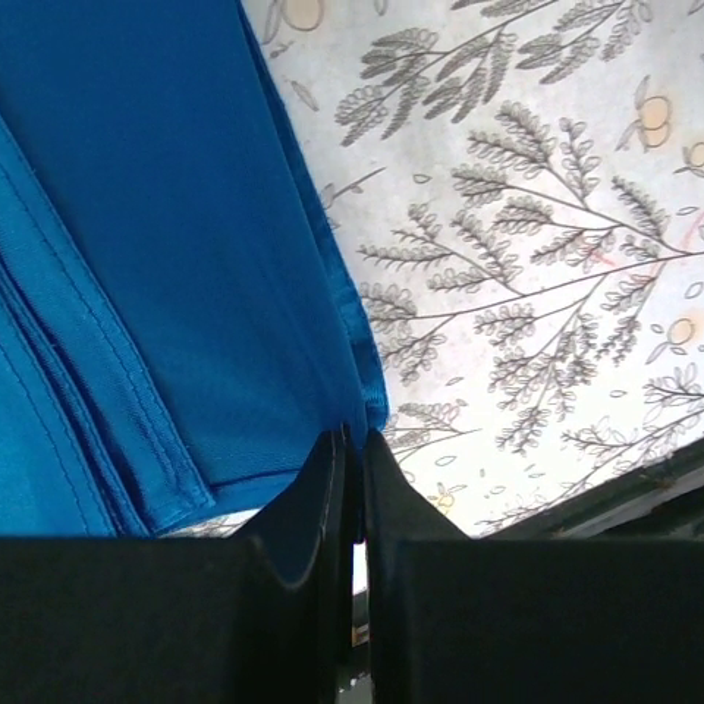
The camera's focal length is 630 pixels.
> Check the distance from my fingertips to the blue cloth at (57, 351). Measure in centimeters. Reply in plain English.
The straight-line distance between the gripper tips and the blue cloth at (57, 351) is 7.9 cm.
